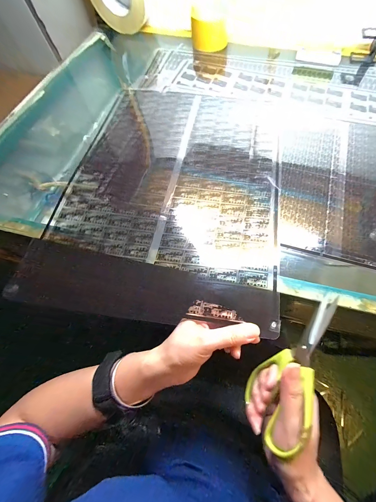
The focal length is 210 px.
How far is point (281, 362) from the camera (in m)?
0.22
